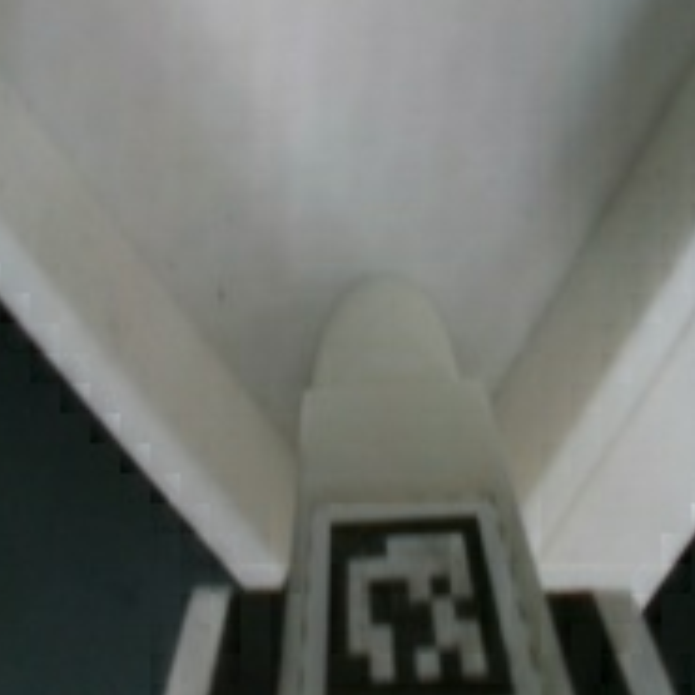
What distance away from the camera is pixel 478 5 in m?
0.116

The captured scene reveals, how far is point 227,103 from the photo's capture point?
121mm

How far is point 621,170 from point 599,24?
0.060 ft

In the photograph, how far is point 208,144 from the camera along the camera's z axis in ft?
0.403

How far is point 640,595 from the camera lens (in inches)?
4.54

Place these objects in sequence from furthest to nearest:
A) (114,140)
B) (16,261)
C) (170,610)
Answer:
(170,610) → (114,140) → (16,261)

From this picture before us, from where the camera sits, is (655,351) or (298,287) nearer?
(655,351)

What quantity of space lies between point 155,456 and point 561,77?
0.089m

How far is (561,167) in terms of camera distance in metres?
0.123

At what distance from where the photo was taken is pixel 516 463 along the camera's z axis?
0.118 meters

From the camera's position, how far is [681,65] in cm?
11.8

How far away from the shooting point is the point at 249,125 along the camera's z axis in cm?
12.2

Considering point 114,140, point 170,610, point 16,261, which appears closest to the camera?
point 16,261

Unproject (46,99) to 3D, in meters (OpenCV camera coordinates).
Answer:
(-0.060, -0.028, 0.121)

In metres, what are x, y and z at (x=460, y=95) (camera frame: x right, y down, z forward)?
(0.023, -0.029, 0.120)

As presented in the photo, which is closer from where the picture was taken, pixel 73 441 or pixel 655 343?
pixel 655 343

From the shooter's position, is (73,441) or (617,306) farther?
(73,441)

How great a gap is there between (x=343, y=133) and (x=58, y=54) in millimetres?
57

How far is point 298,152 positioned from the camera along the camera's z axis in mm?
123

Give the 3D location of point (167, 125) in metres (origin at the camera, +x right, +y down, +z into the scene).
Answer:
(-0.037, -0.026, 0.122)

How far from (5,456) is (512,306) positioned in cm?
11.6

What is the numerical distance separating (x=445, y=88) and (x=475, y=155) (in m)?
0.010

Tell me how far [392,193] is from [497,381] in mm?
35
